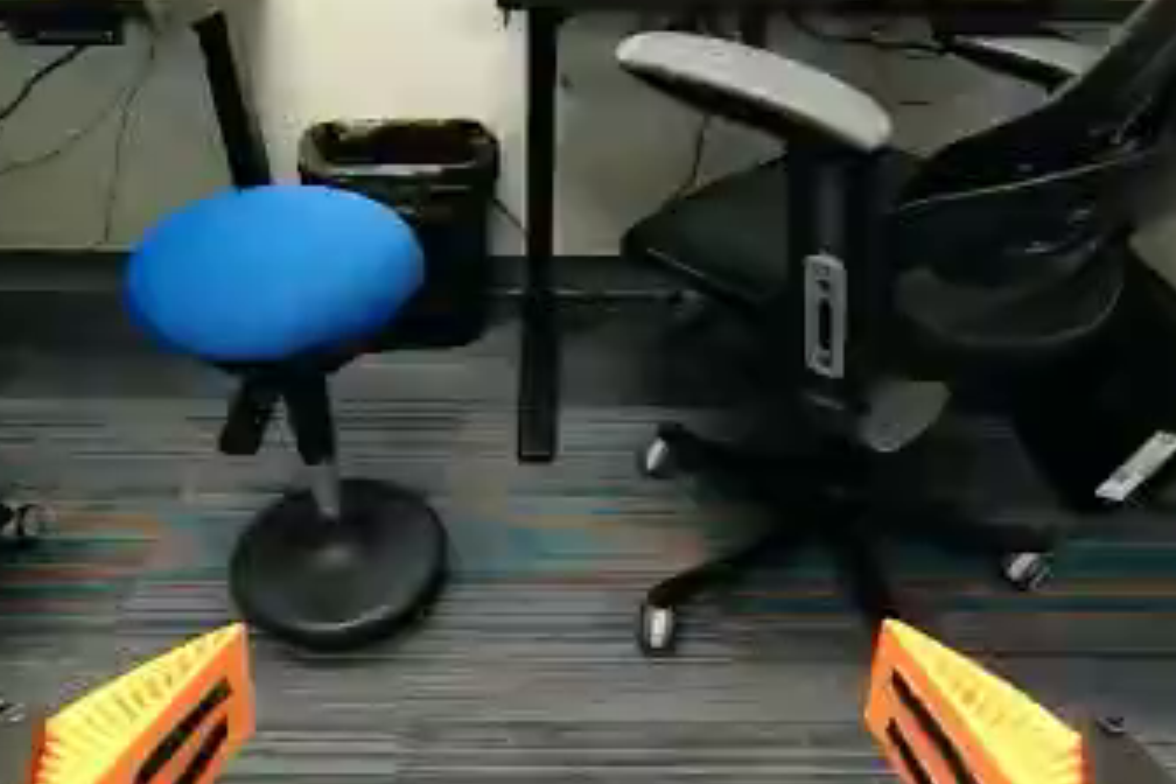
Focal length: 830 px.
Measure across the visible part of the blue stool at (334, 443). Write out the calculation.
True span ≈ 59.1 cm
Edges: (243, 189), (399, 624)
Apparent span = √((399 − 243)² + (624 − 189)²) = 462 px
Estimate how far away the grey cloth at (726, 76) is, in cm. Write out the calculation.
True span ≈ 24.4 cm
Edges: (628, 42), (892, 135)
Apparent span = √((892 − 628)² + (135 − 42)²) = 280 px
Depth = focal length × true span ÷ apparent span = 830 × 24.4 ÷ 280 = 72.3 cm
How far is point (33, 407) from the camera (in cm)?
159.5
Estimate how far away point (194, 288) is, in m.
0.809
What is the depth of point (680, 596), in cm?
118.5
